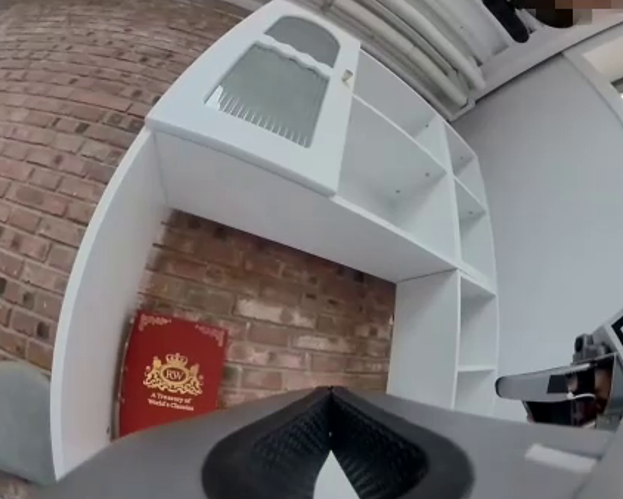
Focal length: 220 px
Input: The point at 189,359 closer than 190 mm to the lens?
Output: No.
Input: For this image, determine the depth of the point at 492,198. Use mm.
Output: 1102 mm.
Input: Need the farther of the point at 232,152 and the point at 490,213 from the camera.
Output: The point at 490,213.
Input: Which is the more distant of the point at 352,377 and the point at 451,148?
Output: The point at 451,148.
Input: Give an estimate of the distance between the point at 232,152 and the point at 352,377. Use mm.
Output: 682 mm.
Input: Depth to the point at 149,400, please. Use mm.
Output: 300 mm.
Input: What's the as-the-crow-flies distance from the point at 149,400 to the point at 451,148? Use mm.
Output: 1300 mm.
